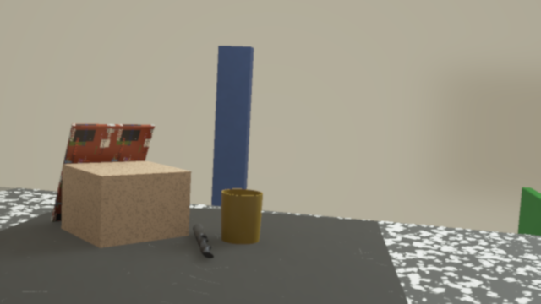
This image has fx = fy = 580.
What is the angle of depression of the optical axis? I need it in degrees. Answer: about 5 deg
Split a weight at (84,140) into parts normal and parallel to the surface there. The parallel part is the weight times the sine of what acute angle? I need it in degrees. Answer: about 65 deg
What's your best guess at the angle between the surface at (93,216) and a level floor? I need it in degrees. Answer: about 90 deg
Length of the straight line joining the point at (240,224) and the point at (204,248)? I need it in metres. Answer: about 0.06 m
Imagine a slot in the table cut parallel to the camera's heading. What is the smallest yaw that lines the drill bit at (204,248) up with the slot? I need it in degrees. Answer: about 13 deg
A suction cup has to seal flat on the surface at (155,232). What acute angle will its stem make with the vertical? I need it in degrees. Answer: about 90 deg
